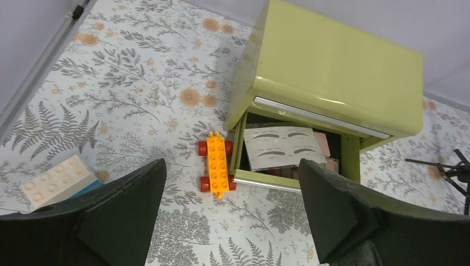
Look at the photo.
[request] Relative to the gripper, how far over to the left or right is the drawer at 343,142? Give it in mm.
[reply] right 228
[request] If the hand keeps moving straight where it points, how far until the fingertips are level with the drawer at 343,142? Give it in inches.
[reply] 9.0
